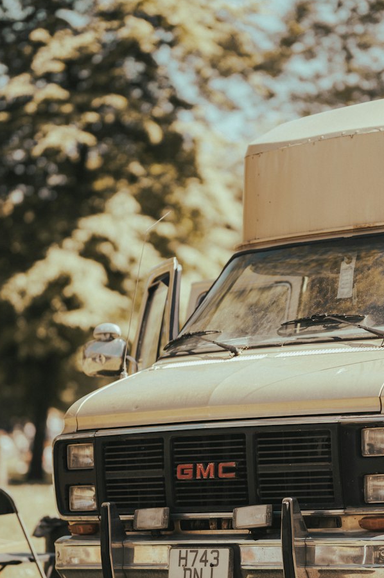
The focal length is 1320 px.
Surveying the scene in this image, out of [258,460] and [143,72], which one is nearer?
[258,460]

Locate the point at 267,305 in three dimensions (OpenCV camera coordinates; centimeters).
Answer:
(43, 9, 759)

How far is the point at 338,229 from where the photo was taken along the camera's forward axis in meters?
7.68

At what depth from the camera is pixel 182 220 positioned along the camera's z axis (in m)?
23.1

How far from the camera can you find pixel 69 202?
22994mm

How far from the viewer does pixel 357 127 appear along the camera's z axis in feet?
25.7

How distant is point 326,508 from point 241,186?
19202mm

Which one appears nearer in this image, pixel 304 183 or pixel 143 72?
pixel 304 183

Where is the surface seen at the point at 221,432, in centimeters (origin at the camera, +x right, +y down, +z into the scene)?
(14, 71, 651)

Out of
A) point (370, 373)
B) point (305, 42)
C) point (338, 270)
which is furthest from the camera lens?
point (305, 42)

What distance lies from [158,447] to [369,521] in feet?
4.04

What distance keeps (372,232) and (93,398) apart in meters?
1.84

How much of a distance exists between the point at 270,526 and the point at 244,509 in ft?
0.51

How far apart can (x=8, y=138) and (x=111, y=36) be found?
2549 millimetres

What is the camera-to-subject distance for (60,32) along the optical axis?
73.1 feet

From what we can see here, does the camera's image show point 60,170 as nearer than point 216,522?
No

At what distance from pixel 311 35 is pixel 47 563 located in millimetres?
13789

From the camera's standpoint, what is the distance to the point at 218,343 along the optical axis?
7.21m

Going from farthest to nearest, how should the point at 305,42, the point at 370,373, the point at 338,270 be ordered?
1. the point at 305,42
2. the point at 338,270
3. the point at 370,373

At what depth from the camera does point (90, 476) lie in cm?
712

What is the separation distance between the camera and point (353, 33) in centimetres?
2054

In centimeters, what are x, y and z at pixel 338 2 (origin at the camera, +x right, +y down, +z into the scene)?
(227, -444, 2054)

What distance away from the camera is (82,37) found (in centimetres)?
2211
